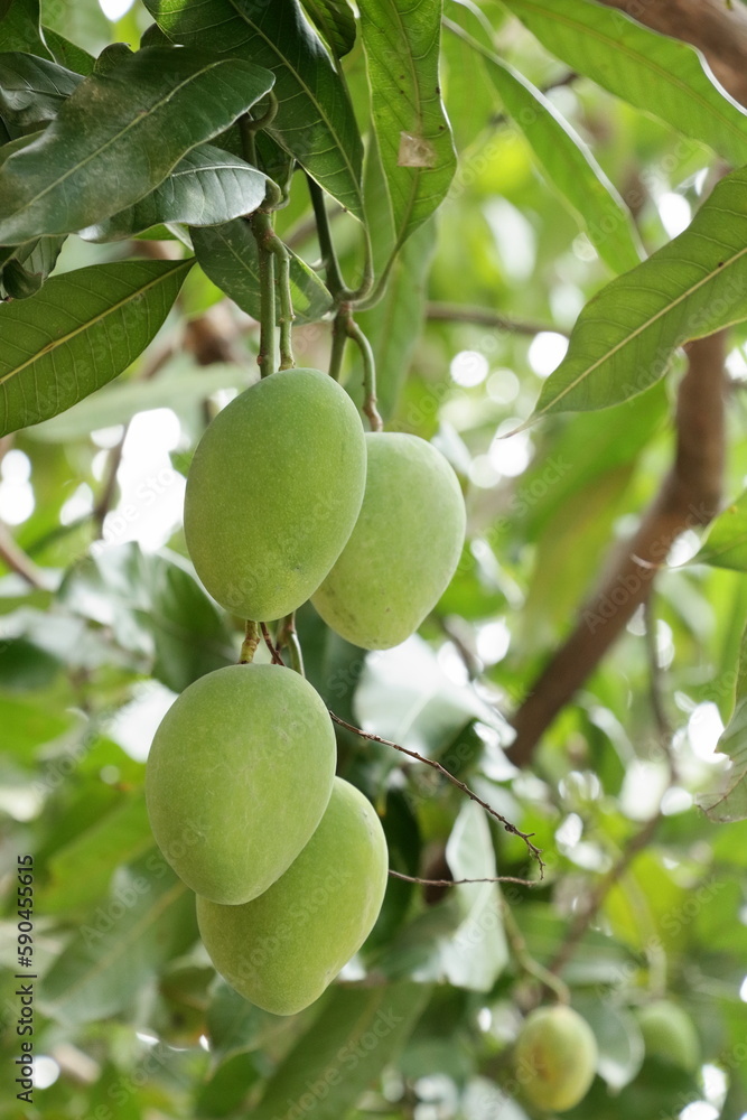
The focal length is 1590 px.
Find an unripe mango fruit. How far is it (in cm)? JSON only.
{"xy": [276, 493], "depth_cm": 60.5}
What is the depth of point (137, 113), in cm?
59.5
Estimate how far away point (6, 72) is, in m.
0.612
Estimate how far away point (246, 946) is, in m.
0.631
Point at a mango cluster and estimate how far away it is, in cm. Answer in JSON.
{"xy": [271, 719], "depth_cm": 61.3}
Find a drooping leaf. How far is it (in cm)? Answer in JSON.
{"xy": [568, 166], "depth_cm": 88.5}
